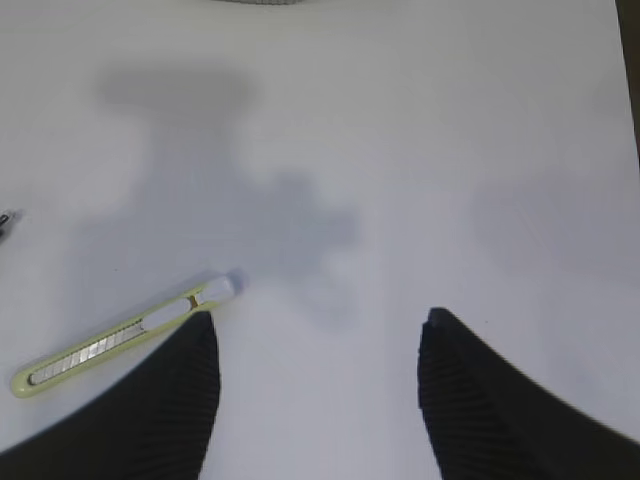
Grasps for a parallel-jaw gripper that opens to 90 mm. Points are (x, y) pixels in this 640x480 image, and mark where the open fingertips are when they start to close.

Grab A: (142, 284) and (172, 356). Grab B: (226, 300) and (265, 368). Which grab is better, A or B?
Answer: A

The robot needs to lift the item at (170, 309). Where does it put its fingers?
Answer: [[109, 287], [163, 375]]

